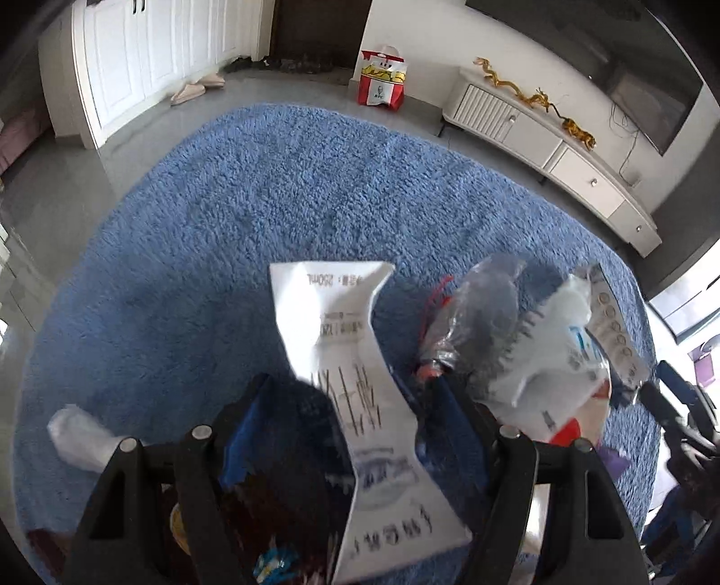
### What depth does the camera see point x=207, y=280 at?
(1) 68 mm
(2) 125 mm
(2) 125 mm

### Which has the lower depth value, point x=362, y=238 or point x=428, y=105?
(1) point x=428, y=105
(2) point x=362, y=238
(2) point x=362, y=238

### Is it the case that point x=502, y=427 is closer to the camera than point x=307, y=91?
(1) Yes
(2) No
(1) Yes

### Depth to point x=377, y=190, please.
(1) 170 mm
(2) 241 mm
(1) 170 mm

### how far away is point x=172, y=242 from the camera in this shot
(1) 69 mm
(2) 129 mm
(2) 129 mm

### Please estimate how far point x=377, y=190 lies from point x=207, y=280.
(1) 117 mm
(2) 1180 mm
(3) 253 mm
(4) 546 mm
(1) 117 mm

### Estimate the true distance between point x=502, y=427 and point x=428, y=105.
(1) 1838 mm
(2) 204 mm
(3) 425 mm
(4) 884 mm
(1) 1838 mm

